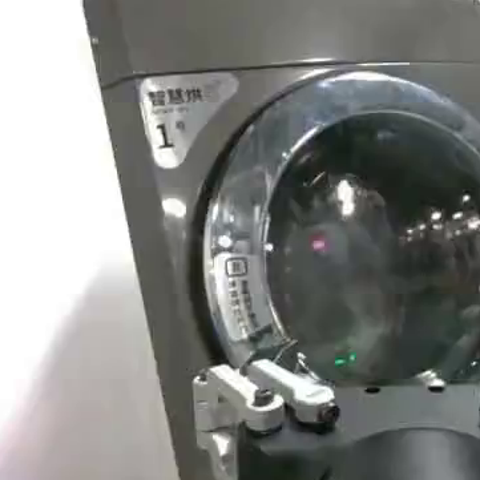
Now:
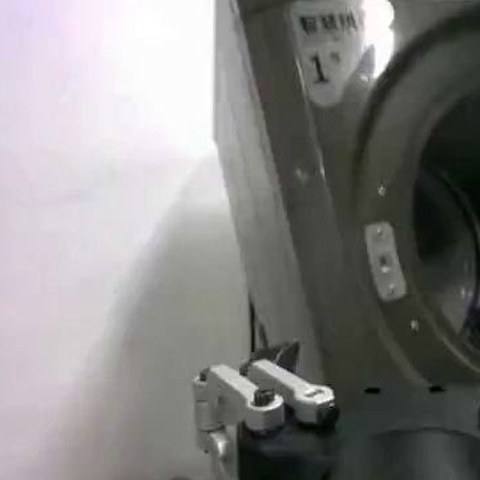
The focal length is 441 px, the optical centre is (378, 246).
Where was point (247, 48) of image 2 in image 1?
[105, 117]
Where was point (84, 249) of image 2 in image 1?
[5, 286]
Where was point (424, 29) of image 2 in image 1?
[264, 100]
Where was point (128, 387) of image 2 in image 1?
[45, 422]
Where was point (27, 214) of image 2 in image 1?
out of view
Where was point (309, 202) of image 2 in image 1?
[153, 252]
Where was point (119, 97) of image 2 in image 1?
[47, 140]
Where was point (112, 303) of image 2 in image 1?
[32, 339]
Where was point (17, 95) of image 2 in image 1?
out of view
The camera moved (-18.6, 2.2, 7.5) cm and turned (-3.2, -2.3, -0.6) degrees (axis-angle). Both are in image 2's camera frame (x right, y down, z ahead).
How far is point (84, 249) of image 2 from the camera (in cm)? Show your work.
Match in image 1: (5, 286)
Lens distortion: too large to triangulate
Estimated depth ≈ 113.7 cm
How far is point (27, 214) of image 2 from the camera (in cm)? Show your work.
Match in image 1: out of view, so can't triangulate
Estimated depth ≈ 110.0 cm
